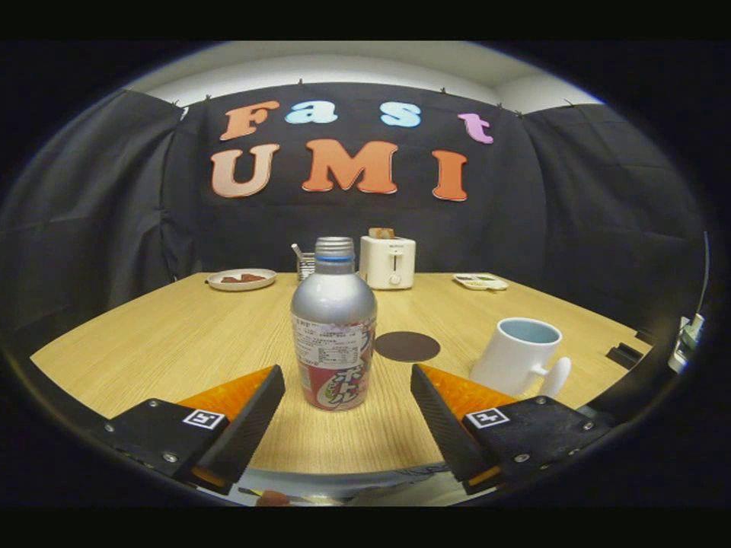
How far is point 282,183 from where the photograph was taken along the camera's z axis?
2.430 feet

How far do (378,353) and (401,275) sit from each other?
0.329 metres

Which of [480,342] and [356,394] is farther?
[480,342]

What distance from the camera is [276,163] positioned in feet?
2.367

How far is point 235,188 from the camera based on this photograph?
0.734 metres

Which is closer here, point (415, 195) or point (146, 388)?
point (146, 388)

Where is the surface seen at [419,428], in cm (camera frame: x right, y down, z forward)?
(4.8, 14.2, 16.2)

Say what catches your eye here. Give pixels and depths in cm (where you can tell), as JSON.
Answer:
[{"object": "white cup", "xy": [519, 356], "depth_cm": 17.9}, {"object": "white toaster", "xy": [387, 261], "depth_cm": 58.4}, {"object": "wire holder", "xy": [304, 264]}, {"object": "small tray", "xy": [480, 281]}, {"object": "plate", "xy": [241, 279]}, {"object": "silver metal bottle", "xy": [333, 327], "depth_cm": 16.0}]

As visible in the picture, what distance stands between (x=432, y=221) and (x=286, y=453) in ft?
2.655

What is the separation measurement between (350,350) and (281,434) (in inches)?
3.99

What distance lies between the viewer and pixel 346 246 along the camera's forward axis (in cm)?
16.5

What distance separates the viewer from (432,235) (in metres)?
0.812

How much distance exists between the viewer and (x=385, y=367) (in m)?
0.259

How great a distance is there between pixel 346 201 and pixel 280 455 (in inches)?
30.29

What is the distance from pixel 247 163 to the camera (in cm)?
71.3

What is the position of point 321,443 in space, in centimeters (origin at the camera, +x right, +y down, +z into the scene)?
(-2.9, 14.7, 14.5)

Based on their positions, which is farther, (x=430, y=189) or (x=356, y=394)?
(x=430, y=189)

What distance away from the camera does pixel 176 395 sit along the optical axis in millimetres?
167
